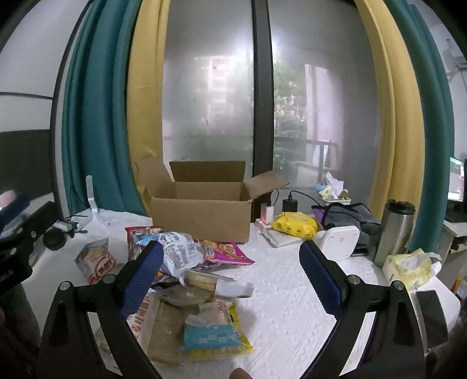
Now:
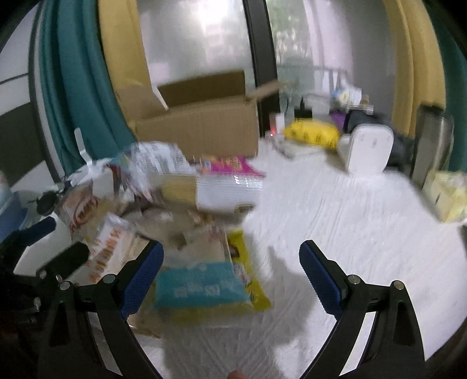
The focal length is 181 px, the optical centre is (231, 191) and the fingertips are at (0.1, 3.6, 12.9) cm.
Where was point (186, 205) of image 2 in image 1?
[204, 290]
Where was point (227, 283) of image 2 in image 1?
[230, 336]
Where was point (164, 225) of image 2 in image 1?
[188, 299]
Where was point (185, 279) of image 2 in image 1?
[205, 333]
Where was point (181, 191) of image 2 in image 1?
[205, 284]
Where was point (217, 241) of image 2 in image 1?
[222, 312]
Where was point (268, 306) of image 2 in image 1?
[252, 351]
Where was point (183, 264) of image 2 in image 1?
[203, 325]
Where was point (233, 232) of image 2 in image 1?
[229, 305]
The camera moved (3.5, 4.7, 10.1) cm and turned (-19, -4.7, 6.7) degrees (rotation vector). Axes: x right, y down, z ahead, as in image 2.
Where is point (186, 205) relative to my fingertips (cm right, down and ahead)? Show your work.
Match in image 1: (204, 290)
Lens distortion: large, but it mostly cancels out here
Corrected for the turn = (204, 290) rotated by (19, 4.7, -6.7) degrees = (228, 223)
Parallax in x = 228 - 186 = 42 px
Pixels from centre = 228 - 231 = -3 px
Depth = (focal length * move right - pixels from centre * move ahead) / parallax = (181 * 3.5 - (-3) * 10.1) / 42 = (633.5 - (-30.3)) / 42 = 663.8 / 42 = 15.8 cm
Right of the camera = (x - centre x) * depth / focal length = (186 - 231) * 15.8 / 181 = -3.9 cm
Down from the camera = (y - centre y) * depth / focal length = (205 - 191) * 15.8 / 181 = 1.2 cm
Offset = (right, down, depth) - fingertips = (-3.9, 1.2, 15.8) - (0.1, 3.6, 12.9) = (-4.0, -2.4, 2.9) cm
Would closing now pinch that exact spot? no
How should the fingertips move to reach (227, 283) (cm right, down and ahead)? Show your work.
Match in image 1: (230, 336)
Lens distortion: too large to triangulate
Depth: about 11.5 cm
Right of the camera: about -0.3 cm
Down from the camera: about 6.5 cm
Offset = (right, down, depth) - fingertips = (-0.3, 6.5, 11.5) - (0.1, 3.6, 12.9) = (-0.4, 2.9, -1.4) cm
Would closing now pinch that exact spot? no
